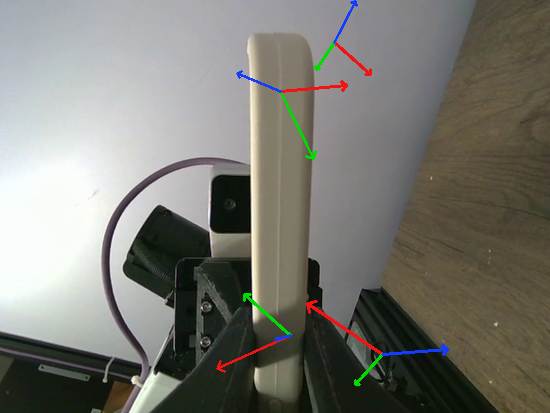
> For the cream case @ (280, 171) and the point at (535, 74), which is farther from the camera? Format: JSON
{"value": "point at (535, 74)"}
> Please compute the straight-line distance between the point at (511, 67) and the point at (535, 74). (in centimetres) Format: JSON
{"value_cm": 4.9}
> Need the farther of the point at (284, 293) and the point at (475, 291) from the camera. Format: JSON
{"value": "point at (475, 291)"}
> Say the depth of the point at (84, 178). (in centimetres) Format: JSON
{"value_cm": 61.9}
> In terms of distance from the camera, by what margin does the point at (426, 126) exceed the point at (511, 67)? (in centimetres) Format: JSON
{"value_cm": 22.4}
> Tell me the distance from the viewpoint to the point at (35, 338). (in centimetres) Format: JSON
{"value_cm": 67.1}
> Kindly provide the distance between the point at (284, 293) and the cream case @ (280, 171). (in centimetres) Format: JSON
{"value_cm": 2.7}
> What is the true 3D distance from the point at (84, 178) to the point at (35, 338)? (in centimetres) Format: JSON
{"value_cm": 34.7}
